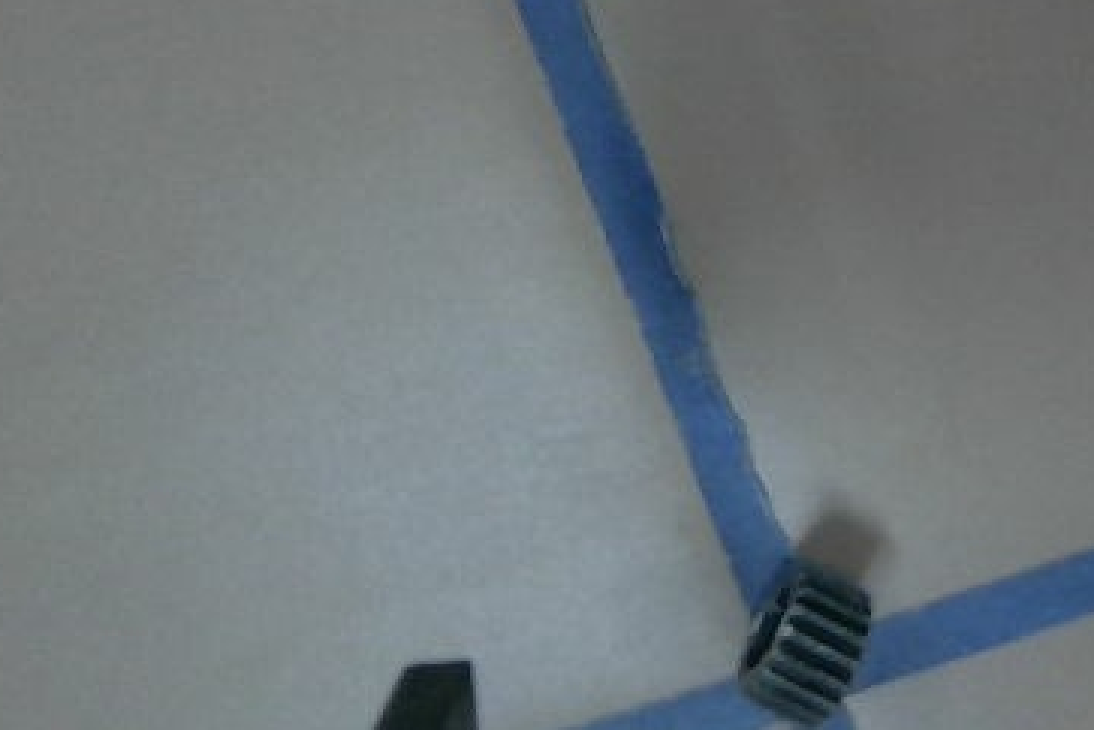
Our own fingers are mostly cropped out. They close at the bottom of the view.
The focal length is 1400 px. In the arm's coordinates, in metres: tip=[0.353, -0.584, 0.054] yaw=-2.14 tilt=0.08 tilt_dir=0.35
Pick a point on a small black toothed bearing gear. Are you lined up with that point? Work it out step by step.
Small black toothed bearing gear: at (809, 631)
Spot straight below the gripper: (832, 556)
Error right in the picture ≈ -0.004 m
Error up in the picture ≈ -0.010 m
Picture right, in the arm's axes = (cos(yaw), sin(yaw)) = (cos(-2.14), sin(-2.14)) = (-0.539, -0.842)
Picture up, in the arm's axes = (-sin(yaw), cos(yaw)) = (0.842, -0.539)
Move = error right × picture right + error up × picture up = -0.004 × (-0.539, -0.842) + (-0.010) × (0.842, -0.539) = (-0.006, 0.009) m
Target = tip + move = (0.353, -0.584) + (-0.006, 0.009) = (0.347, -0.575) m
Distance to move = √((-0.006)² + 0.009²) = 0.011 m
Lined up (within 0.02 m)? 0.011 < 0.02, so yes
